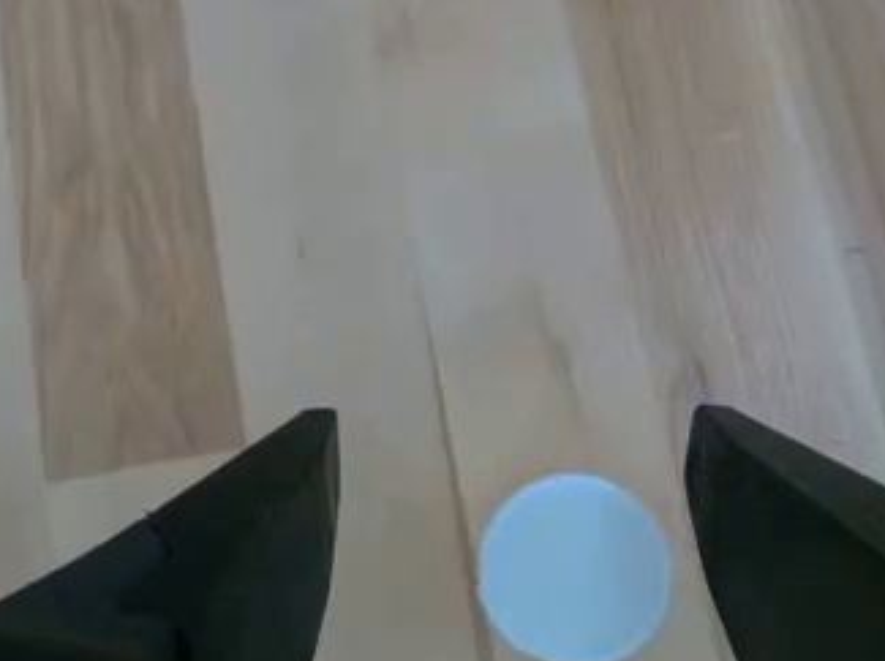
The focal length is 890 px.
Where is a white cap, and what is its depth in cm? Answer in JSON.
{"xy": [573, 548], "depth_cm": 12.2}
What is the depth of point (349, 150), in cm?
19.9
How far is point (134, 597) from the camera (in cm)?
6.1
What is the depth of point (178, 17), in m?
0.208
